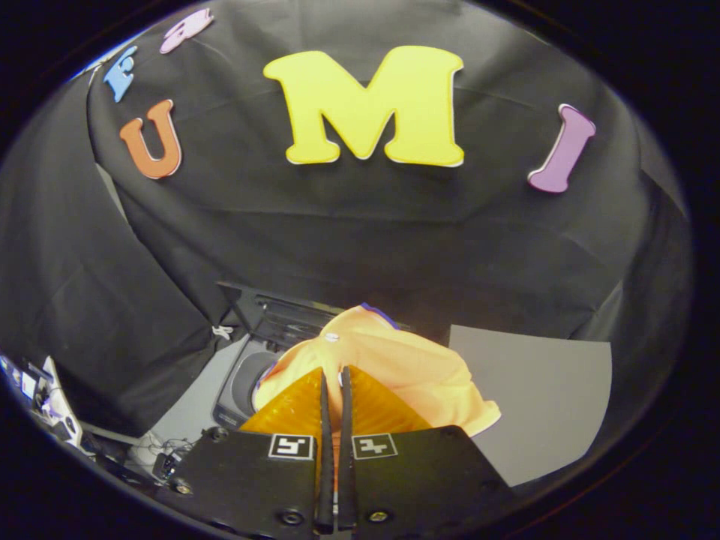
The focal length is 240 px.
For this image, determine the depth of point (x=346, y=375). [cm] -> The depth is 12.8 centimeters.
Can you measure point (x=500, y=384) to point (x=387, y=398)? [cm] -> It's about 24.2 centimeters.
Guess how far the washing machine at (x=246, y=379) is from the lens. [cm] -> 48.7 centimeters, roughly.
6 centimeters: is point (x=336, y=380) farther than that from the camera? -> Yes.
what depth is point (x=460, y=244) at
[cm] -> Around 59.7 centimeters.
